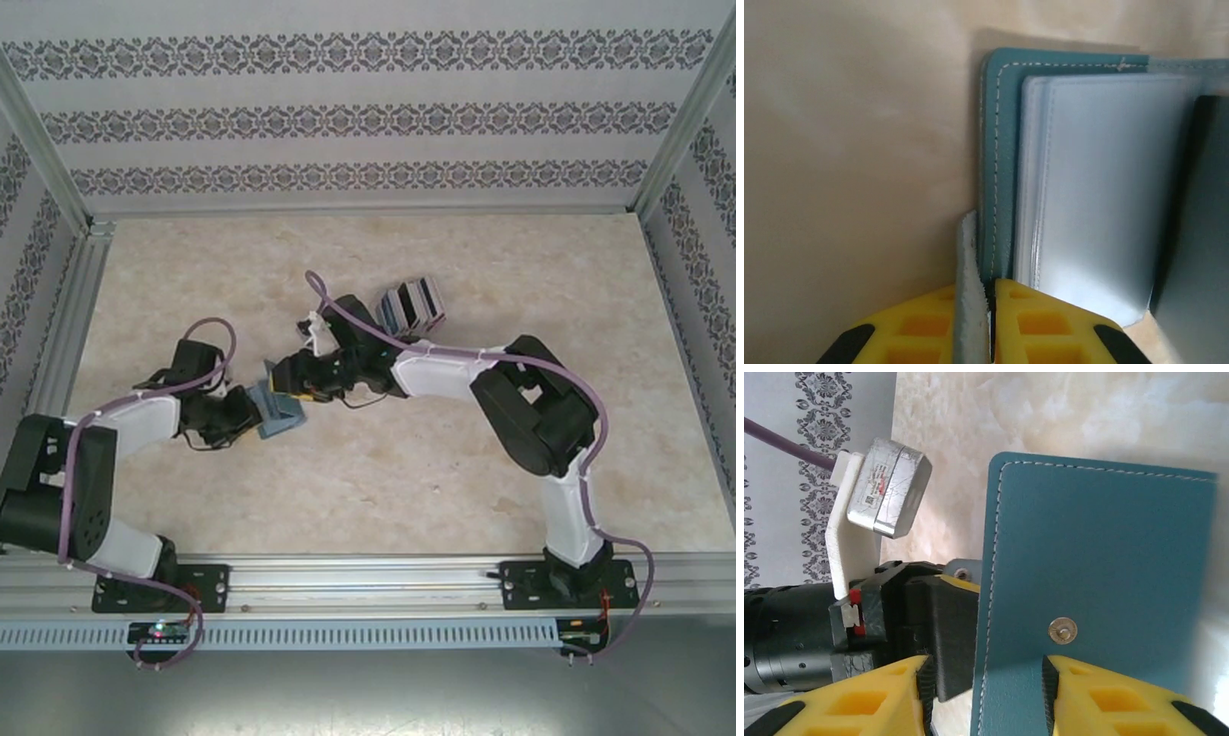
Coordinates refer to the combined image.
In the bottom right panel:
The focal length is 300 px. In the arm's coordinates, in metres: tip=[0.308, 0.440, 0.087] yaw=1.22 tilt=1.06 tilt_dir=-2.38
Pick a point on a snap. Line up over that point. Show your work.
Snap: at (1063, 630)
Going straight down, the gripper lands at: (988, 670)
Offset right in the picture ~ 0.017 m
Offset up in the picture ~ 0.015 m
Picture right, in the arm's axes = (cos(yaw), sin(yaw)) = (cos(1.22), sin(1.22)) = (0.344, 0.939)
Picture up, in the arm's axes = (-sin(yaw), cos(yaw)) = (-0.939, 0.344)
Move = offset right * picture right + offset up * picture up = 0.017 * (0.344, 0.939) + 0.015 * (-0.939, 0.344) = (-0.008, 0.021) m
Goal = tip + move = (0.308, 0.440) + (-0.008, 0.021) = (0.300, 0.461) m
Distance to move = sqrt((-0.008)**2 + 0.021**2) = 0.022 m
Already lined up (within 0.02 m)? 0.022 >= 0.02, so no
